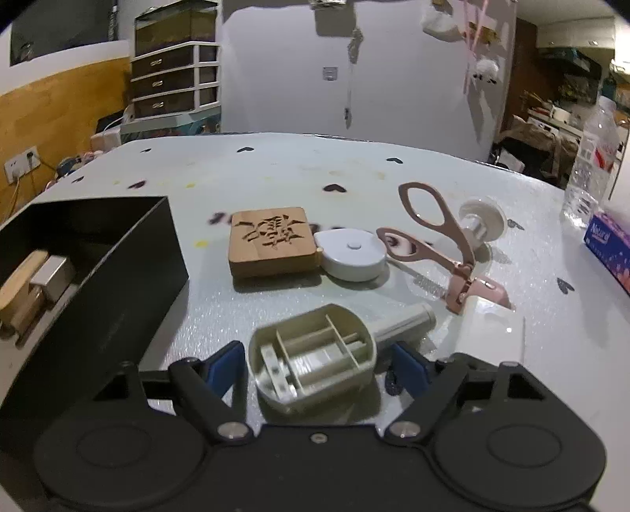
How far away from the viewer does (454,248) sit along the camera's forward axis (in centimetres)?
25.2

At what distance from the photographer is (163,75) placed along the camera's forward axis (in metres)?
0.785

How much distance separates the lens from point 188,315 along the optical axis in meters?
0.178

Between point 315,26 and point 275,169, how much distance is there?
2.806ft

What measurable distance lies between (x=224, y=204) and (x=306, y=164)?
15.5 cm

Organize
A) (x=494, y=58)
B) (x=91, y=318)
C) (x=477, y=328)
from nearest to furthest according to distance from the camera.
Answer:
(x=91, y=318) → (x=477, y=328) → (x=494, y=58)

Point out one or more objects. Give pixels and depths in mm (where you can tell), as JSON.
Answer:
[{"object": "water bottle", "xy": [593, 166]}, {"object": "blue tissue pack", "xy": [608, 246]}, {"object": "carved wooden square", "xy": [272, 240], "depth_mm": 214}, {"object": "white knob", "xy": [482, 221], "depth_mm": 236}, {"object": "box", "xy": [130, 268], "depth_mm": 135}, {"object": "white heart-shaped tape measure", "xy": [352, 256], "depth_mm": 210}]

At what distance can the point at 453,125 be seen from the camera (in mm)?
915

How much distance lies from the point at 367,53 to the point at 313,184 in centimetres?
84.6

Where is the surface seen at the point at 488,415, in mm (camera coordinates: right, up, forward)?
(38, -33, 54)

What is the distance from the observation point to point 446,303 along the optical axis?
0.196 meters

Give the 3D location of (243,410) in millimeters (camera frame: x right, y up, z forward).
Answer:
(-39, -68, 129)

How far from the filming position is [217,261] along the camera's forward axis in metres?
0.223

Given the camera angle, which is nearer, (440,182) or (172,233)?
(172,233)

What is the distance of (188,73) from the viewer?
2.586 ft

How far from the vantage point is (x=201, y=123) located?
962 mm

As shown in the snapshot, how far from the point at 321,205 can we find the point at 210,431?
27.1 centimetres

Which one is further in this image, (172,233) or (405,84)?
(405,84)
